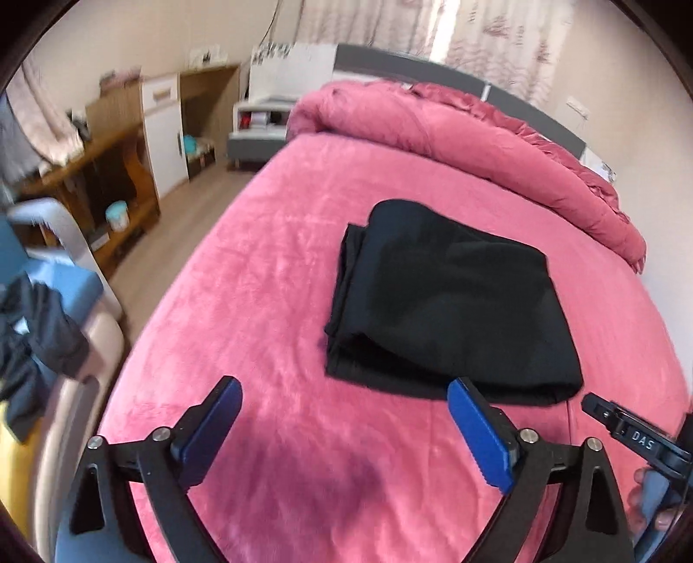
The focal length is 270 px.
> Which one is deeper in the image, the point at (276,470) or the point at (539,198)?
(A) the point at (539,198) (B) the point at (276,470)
A
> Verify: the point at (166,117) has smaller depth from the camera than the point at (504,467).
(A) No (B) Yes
A
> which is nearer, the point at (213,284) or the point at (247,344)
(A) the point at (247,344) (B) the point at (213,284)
A
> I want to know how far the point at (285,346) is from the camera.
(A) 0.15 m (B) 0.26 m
B
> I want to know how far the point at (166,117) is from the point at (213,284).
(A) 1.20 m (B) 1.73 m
A
